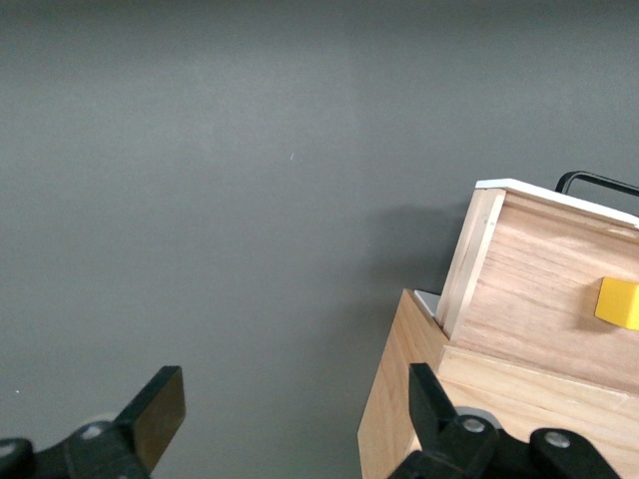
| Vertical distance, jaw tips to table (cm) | 41.2 |
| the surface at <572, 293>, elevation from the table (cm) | 11.9 |
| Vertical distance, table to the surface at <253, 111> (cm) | 0.0 |
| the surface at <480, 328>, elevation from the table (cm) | 12.1 |
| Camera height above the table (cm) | 56.2 |
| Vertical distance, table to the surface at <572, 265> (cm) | 11.8 |
